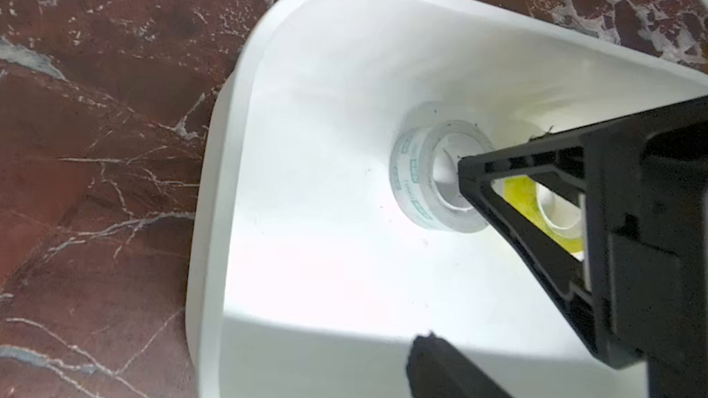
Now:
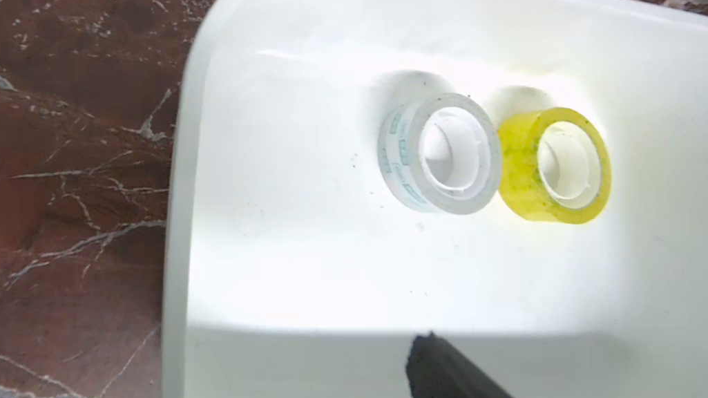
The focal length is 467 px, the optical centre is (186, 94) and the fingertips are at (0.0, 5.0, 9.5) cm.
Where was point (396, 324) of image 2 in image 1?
[398, 331]
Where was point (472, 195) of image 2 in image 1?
[474, 216]
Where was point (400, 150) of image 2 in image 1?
[411, 169]
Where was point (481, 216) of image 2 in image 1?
[481, 237]
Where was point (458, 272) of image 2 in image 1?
[457, 288]
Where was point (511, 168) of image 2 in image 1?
[511, 196]
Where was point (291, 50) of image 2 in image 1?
[321, 68]
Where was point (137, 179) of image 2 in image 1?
[169, 173]
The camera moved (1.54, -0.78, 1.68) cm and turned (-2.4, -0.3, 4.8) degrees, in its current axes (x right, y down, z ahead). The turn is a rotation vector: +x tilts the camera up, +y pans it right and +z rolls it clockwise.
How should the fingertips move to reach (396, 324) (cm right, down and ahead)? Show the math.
Match in image 1: (398, 331)
Lens distortion: small
Corrected for the turn = (398, 331) rotated by (2.4, 0.3, -4.8) degrees = (415, 289)
Disparity in y = 289 - 324 = -35 px
Pixels from centre = 289 - 94 = 195 px
Depth = (focal length * move down - pixels from centre * move ahead) / disparity = (467 * (-0.78) - 195 * 1.68) / (-35) = (-364.26 - 327.6) / (-35) = -691.86 / (-35) = 19.8 cm
Right of the camera ≈ 8.9 cm
Down from the camera ≈ 9.1 cm
Offset = (right, down, depth) - fingertips = (8.9, 9.1, 19.8) - (0.0, 5.0, 9.5) = (8.9, 4.1, 10.3) cm
If I closed now, would that point be between the fingertips? no
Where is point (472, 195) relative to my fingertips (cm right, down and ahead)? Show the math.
Match in image 1: (474, 216)
Lens distortion: small, but non-square pixels can throw off triangulation
Estimated depth ≈ 19.7 cm
Right of the camera ≈ 12.1 cm
Down from the camera ≈ 4.0 cm
Offset = (right, down, depth) - fingertips = (12.1, 4.0, 19.7) - (0.0, 5.0, 9.5) = (12.1, -1.0, 10.2) cm
If I closed now, would that point be between the fingertips? no
